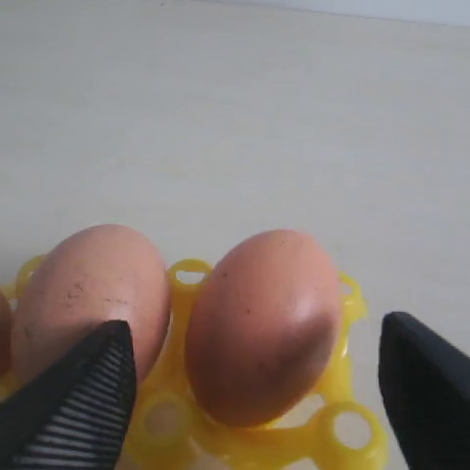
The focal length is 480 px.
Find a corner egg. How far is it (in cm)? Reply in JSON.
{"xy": [265, 316], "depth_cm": 12.2}
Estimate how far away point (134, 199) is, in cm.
24.6
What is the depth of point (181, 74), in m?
0.322
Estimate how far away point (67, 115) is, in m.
0.293
